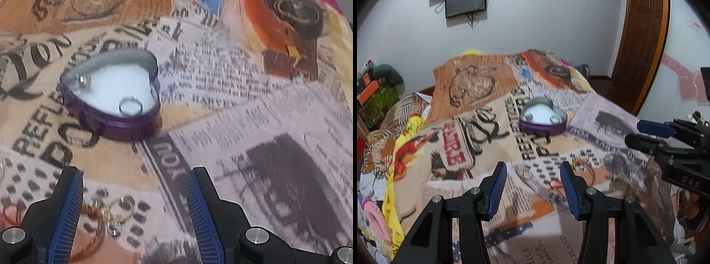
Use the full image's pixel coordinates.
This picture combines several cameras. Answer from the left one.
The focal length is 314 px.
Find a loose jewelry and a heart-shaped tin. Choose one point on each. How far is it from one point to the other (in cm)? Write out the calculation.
Loose jewelry: at (113, 215), depth ~ 22.1 cm
Heart-shaped tin: at (113, 93), depth ~ 29.6 cm
Difference in the image plane ~ 9.2 cm
Depth difference = 29.6 - 22.1 = 7.5 cm
Straight-line distance = sqrt(difference in the image plane**2 + depth difference**2) = sqrt(9.2**2 + 7.5**2) = 11.9 cm
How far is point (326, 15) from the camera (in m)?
0.569
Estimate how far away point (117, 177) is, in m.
0.249
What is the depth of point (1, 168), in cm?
24.3
